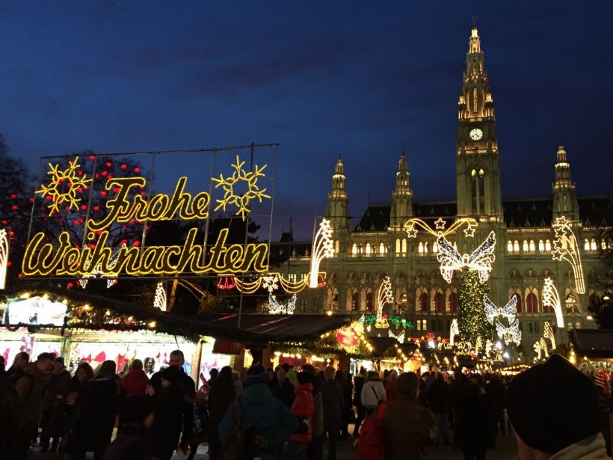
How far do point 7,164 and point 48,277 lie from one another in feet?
33.1

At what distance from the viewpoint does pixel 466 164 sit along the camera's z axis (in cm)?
6520

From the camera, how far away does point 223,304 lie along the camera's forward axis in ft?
86.3

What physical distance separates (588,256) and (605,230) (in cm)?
4193

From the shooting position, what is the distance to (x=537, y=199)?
70.6m

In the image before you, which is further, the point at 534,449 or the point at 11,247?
the point at 11,247

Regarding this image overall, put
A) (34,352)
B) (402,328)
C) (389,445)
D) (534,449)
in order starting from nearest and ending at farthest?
(534,449)
(389,445)
(34,352)
(402,328)

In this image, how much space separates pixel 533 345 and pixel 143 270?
185ft

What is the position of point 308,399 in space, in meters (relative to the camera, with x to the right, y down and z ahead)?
(0.03, 2.23, 6.64)

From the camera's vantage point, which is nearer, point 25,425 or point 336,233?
point 25,425

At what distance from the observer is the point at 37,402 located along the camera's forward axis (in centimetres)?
767

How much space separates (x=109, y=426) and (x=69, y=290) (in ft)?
17.6

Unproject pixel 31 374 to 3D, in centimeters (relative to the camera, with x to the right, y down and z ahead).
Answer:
(-412, 216, 779)

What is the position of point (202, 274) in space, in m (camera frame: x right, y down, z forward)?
(-3.13, 1.35, 15.39)

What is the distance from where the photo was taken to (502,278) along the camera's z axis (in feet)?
201

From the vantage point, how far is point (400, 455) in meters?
4.50

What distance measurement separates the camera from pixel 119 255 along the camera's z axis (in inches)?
627

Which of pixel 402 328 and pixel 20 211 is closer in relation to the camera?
pixel 20 211

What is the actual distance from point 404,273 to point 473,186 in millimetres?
14593

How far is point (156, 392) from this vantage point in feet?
21.3

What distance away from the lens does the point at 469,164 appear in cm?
6506

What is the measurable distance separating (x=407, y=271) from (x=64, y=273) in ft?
175

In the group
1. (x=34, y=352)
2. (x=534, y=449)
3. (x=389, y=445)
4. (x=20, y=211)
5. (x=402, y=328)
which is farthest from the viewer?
(x=402, y=328)
